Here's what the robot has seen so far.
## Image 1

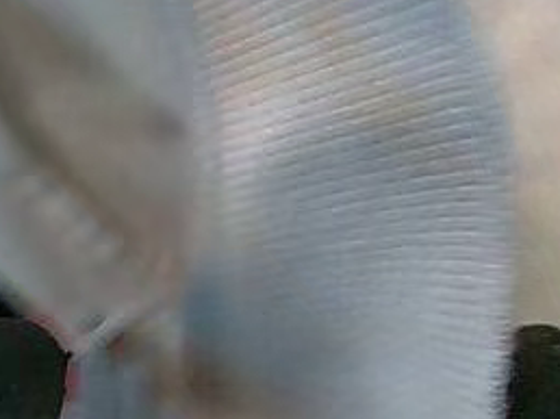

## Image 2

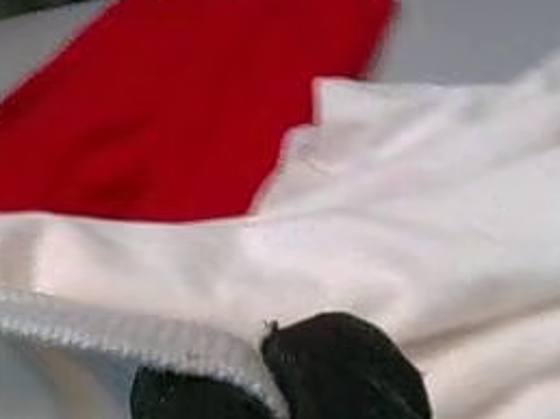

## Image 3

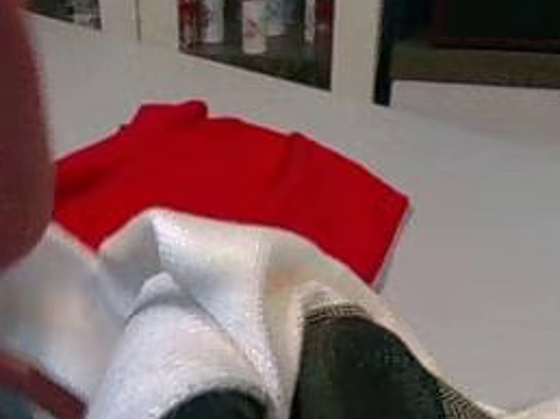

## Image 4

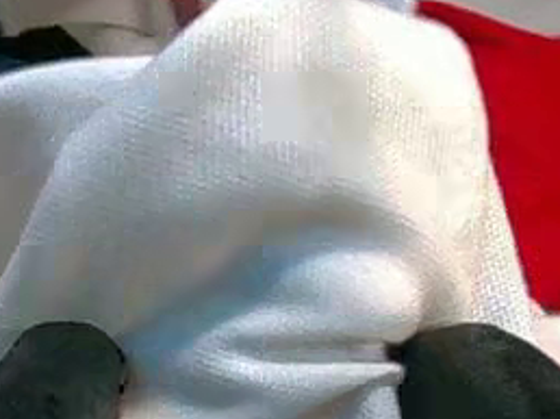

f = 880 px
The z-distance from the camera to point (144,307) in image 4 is 10 cm.
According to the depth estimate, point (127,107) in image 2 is 47 cm from the camera.
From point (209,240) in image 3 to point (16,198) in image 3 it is 2 cm.
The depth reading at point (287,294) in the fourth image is 9 cm.
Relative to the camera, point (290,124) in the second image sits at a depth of 40 cm.
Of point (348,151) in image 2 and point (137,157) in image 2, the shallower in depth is point (348,151) in image 2.
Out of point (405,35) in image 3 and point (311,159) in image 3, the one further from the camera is point (405,35) in image 3.
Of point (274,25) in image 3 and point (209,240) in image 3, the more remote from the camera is point (274,25) in image 3.
